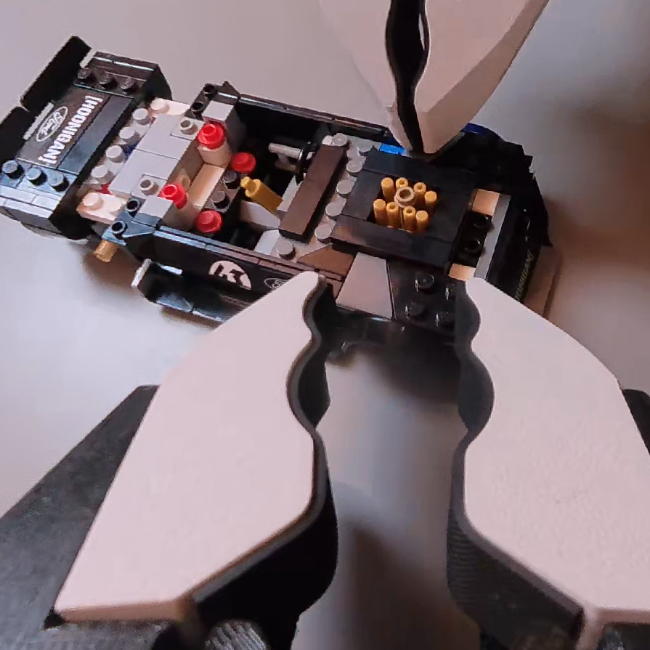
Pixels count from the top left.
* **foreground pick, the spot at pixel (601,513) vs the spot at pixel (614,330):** The spot at pixel (601,513).
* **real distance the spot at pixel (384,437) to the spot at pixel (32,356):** 113 mm.
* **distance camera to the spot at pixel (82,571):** 69 mm.
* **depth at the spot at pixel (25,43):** 267 mm.
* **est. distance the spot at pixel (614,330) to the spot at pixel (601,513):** 105 mm.
